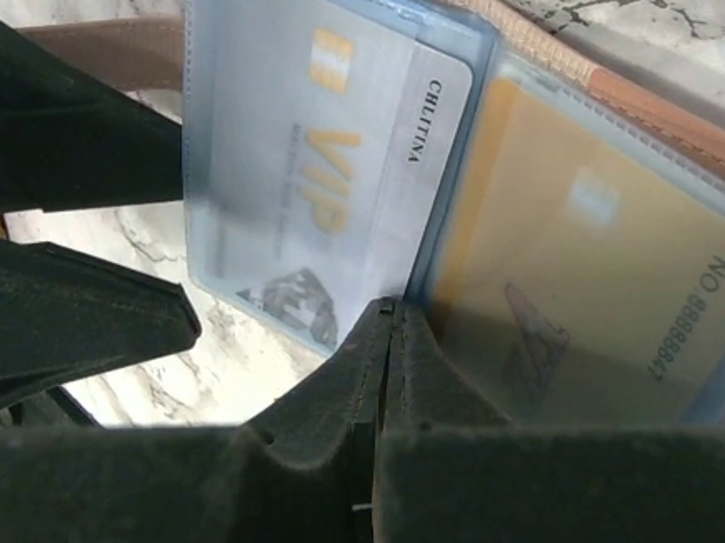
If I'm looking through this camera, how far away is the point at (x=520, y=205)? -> approx. 11.1 centimetres
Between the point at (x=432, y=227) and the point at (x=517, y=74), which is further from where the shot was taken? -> the point at (x=432, y=227)
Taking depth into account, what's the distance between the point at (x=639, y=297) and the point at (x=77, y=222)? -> approx. 24.2 centimetres
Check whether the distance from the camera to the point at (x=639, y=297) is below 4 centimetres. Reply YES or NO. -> NO
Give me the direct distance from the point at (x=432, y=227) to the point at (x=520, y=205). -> approx. 2.3 centimetres
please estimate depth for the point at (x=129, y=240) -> approx. 25.2 centimetres
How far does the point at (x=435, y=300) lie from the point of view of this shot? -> approx. 13.7 centimetres
